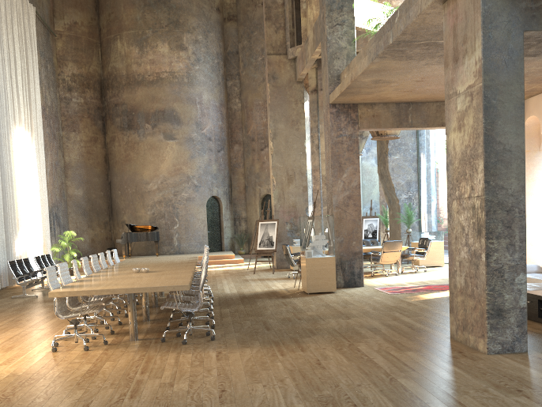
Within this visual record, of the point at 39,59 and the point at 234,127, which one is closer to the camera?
the point at 39,59

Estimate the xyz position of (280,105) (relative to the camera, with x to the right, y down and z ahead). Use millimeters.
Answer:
(317, -2948, 21642)

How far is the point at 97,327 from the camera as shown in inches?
407

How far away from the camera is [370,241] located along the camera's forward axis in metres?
19.0

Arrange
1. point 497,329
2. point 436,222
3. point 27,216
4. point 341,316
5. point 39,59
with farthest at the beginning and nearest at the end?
point 436,222, point 39,59, point 27,216, point 341,316, point 497,329

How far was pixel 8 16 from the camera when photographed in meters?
20.4

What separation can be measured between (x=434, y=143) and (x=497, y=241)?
1055 inches

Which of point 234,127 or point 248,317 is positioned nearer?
point 248,317

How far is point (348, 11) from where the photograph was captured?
14796 mm

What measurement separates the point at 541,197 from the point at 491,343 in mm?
9082

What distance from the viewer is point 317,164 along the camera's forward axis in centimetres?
2270

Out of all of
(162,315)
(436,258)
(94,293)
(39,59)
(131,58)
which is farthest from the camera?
(131,58)

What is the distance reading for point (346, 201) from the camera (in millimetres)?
14672

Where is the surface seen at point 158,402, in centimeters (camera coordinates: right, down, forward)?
(-94, 165, 568)

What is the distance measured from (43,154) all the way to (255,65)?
9.71 meters

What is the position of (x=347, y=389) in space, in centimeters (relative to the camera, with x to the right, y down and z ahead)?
(65, 159, 581)

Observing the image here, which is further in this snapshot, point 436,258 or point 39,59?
point 39,59

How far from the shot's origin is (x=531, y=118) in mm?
14920

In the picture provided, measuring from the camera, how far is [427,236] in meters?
29.3

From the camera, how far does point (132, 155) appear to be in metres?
28.0

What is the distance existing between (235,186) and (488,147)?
76.0ft

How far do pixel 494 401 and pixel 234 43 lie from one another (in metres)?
26.4

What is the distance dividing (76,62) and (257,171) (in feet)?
26.8
